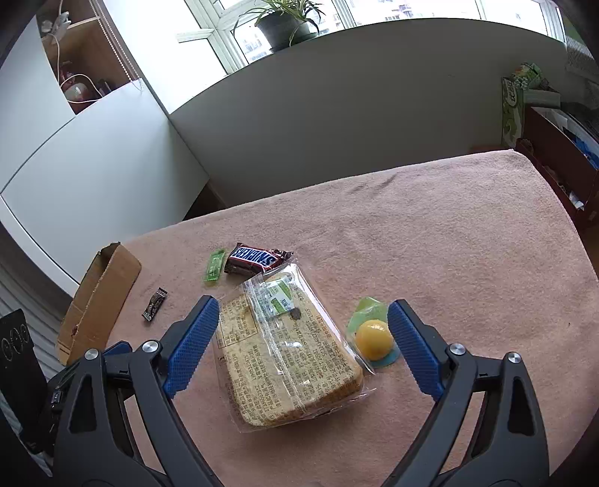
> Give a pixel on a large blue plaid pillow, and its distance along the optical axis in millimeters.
I can't see the large blue plaid pillow here.
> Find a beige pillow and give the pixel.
I can't see the beige pillow here.
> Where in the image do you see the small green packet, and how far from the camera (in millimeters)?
x=214, y=267, 260 mm
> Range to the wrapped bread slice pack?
126 mm
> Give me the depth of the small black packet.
256 mm
